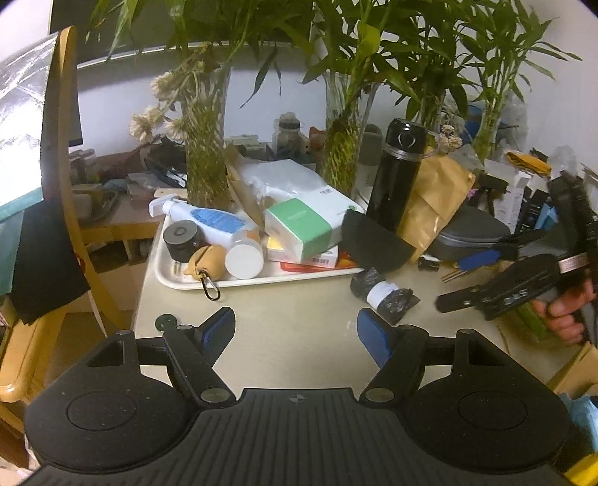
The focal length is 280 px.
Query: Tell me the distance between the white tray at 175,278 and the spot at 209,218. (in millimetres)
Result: 120
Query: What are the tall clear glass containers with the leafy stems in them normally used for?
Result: Holding plants or flowers
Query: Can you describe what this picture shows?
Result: A black gripper faces a cluttered pale table with a white tray of boxes, a tube and small containers, leafy plants in glass vases behind it, and a hand holding a black device on the right.
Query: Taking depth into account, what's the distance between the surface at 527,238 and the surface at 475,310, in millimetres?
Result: 203
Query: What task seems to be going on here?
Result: Handling or tidying items on a cluttered table
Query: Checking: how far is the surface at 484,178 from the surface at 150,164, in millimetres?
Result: 890
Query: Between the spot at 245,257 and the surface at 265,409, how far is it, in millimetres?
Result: 324
